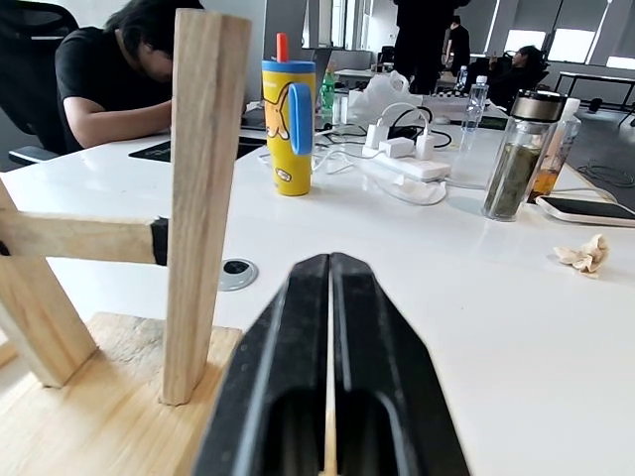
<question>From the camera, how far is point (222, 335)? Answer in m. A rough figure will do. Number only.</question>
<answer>0.25</answer>
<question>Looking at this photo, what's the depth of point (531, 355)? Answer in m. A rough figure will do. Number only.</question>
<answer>0.27</answer>
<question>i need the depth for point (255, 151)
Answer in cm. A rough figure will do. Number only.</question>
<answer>80</answer>
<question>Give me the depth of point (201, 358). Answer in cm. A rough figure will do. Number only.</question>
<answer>20</answer>
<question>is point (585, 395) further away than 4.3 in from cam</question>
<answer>Yes</answer>
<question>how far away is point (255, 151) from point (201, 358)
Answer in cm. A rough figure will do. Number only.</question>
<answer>70</answer>
